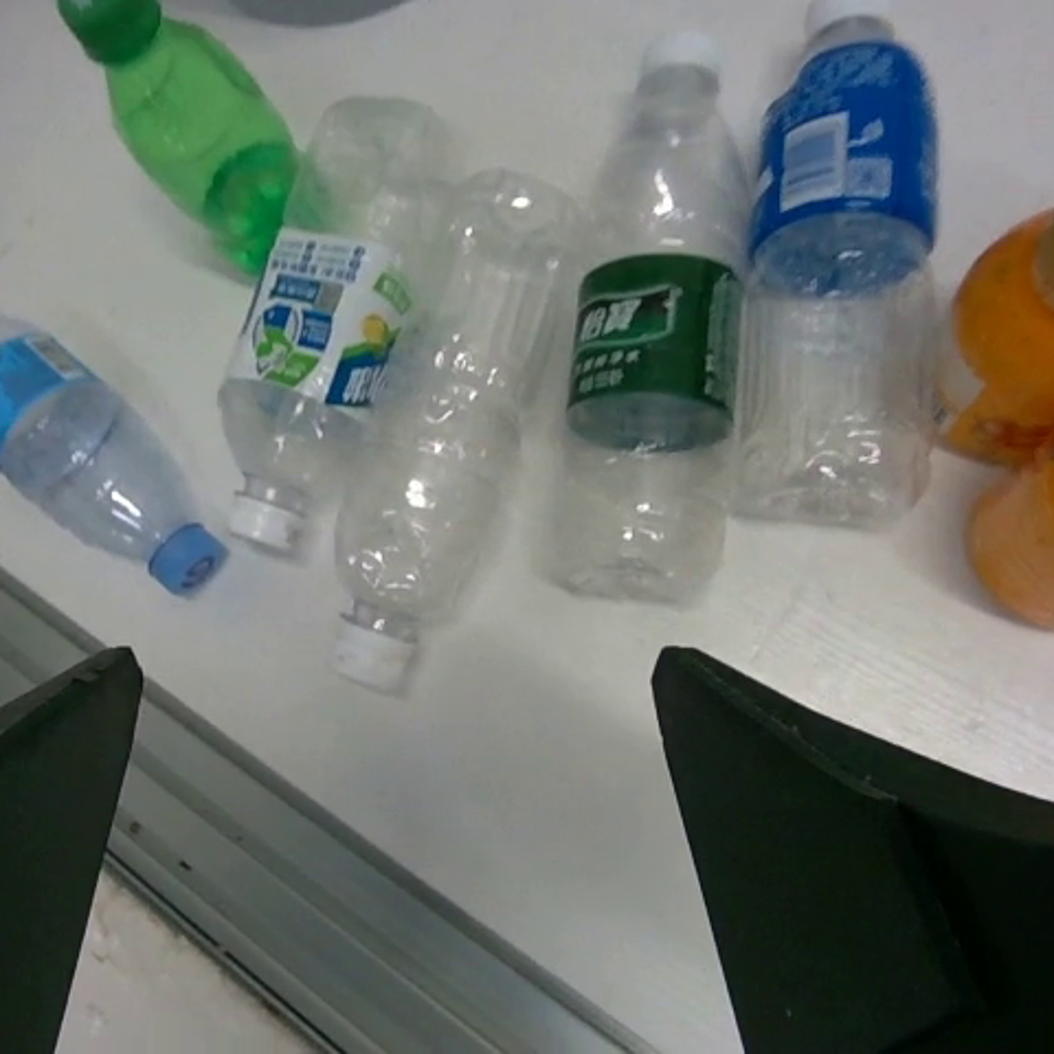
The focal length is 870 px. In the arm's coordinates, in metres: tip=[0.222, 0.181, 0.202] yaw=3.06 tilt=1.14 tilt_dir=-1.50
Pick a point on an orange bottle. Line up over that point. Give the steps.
Orange bottle: pixel (1019, 356)
Going straight down, the gripper lands at: (567, 729)
Offset right in the picture ≈ 0.151 m
Offset up in the picture ≈ 0.101 m
Picture right, in the arm's axes = (cos(yaw), sin(yaw)) = (cos(3.06), sin(3.06)) = (-0.997, 0.082)
Picture up, in the arm's axes = (-sin(yaw), cos(yaw)) = (-0.082, -0.997)
Move = offset right × picture right + offset up × picture up = 0.151 × (-0.997, 0.082) + 0.101 × (-0.082, -0.997) = (-0.159, -0.088) m
Goal = tip + move = (0.222, 0.181) + (-0.159, -0.088) = (0.063, 0.093) m
Distance to move = √((-0.159)² + (-0.088)²) = 0.182 m
Already lined up (within 0.02 m)? 0.182 ≥ 0.02, so no
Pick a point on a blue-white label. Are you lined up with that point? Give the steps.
Blue-white label: pixel (848, 132)
Going straight down, the gripper lands at: (567, 729)
Offset right in the picture ≈ 0.119 m
Offset up in the picture ≈ 0.195 m
Picture right, in the arm's axes = (cos(yaw), sin(yaw)) = (cos(3.06), sin(3.06)) = (-0.997, 0.082)
Picture up, in the arm's axes = (-sin(yaw), cos(yaw)) = (-0.082, -0.997)
Move = offset right × picture right + offset up × picture up = 0.119 × (-0.997, 0.082) + 0.195 × (-0.082, -0.997) = (-0.135, -0.185) m
Goal = tip + move = (0.222, 0.181) + (-0.135, -0.185) = (0.087, -0.004) m
Distance to move = √((-0.135)² + (-0.185)²) = 0.229 m
Lined up (within 0.02 m)? 0.229 ≥ 0.02, so no
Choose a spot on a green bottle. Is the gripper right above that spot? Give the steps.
Green bottle: pixel (200, 126)
Going straight down, the gripper lands at: (567, 729)
Offset right in the picture ≈ -0.114 m
Offset up in the picture ≈ 0.229 m
Picture right, in the arm's axes = (cos(yaw), sin(yaw)) = (cos(3.06), sin(3.06)) = (-0.997, 0.082)
Picture up, in the arm's axes = (-sin(yaw), cos(yaw)) = (-0.082, -0.997)
Move = offset right × picture right + offset up × picture up = -0.114 × (-0.997, 0.082) + 0.229 × (-0.082, -0.997) = (0.095, -0.238) m
Goal = tip + move = (0.222, 0.181) + (0.095, -0.238) = (0.317, -0.057) m
Distance to move = √(0.095² + (-0.238)²) = 0.256 m
Lined up (within 0.02 m)? 0.256 ≥ 0.02, so no
